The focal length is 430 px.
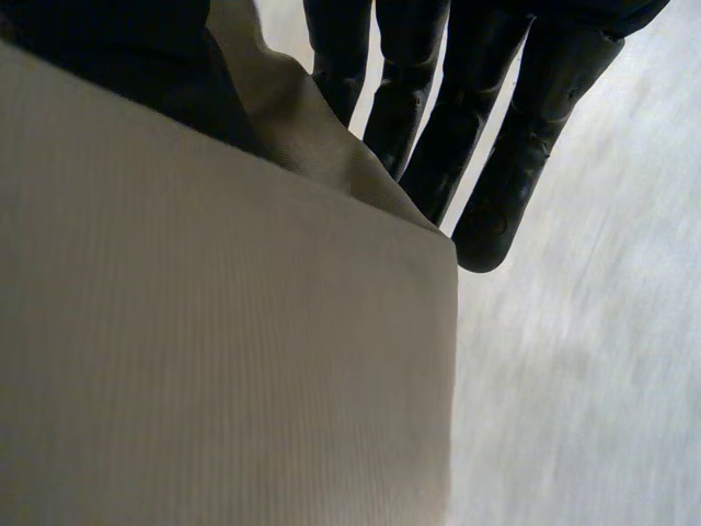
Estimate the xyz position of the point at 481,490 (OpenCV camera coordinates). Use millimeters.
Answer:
(163, 279, 517)

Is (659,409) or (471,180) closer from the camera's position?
(659,409)

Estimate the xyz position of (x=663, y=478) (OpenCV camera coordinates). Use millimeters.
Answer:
(364, 252, 492)

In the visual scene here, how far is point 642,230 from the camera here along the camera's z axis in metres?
0.58

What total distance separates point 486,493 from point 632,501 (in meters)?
0.16

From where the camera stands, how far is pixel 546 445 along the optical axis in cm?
52.0

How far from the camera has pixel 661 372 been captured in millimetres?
524

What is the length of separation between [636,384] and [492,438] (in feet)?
0.62

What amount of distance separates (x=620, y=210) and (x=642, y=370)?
0.704 feet

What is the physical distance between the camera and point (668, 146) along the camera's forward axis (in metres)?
0.61

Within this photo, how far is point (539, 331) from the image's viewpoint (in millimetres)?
561

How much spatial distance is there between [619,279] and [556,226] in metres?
0.10

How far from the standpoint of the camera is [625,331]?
1.785 feet

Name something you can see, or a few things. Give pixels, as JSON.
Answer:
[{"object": "shorts", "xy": [218, 362]}]

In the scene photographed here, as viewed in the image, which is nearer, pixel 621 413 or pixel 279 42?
pixel 621 413

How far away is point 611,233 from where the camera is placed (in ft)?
1.91

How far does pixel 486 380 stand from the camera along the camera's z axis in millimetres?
553

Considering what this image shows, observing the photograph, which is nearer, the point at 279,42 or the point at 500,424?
the point at 500,424
